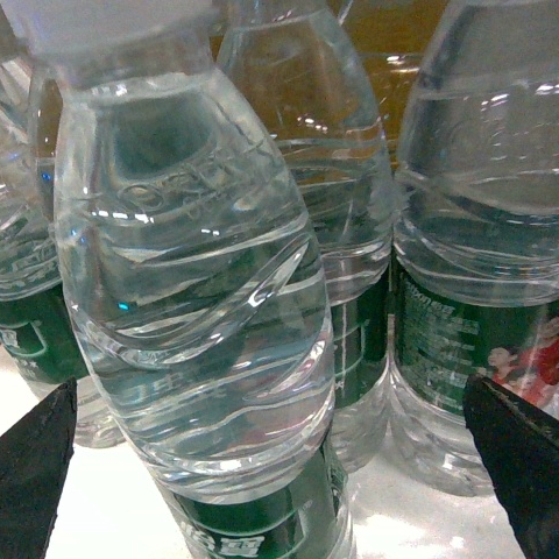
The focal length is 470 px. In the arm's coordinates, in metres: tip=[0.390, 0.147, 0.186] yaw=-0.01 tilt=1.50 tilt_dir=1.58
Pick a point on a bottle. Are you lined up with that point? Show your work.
Bottle: pixel (489, 241)
Spot straight below the gripper: (263, 392)
Offset right in the picture ≈ 0.069 m
Offset up in the picture ≈ 0.048 m
Picture right, in the arm's axes = (cos(yaw), sin(yaw)) = (cos(-0.01), sin(-0.01)) = (1.000, -0.010)
Picture up, in the arm's axes = (-sin(yaw), cos(yaw)) = (0.010, 1.000)
Move = offset right · picture right + offset up · picture up = 0.069 · (1.000, -0.010) + 0.048 · (0.010, 1.000) = (0.069, 0.047) m
Goal = tip + move = (0.390, 0.147) + (0.069, 0.047) = (0.459, 0.194) m
Distance to move = √(0.069² + 0.047²) = 0.083 m
Lined up (within 0.02 m)? 0.083 ≥ 0.02, so no
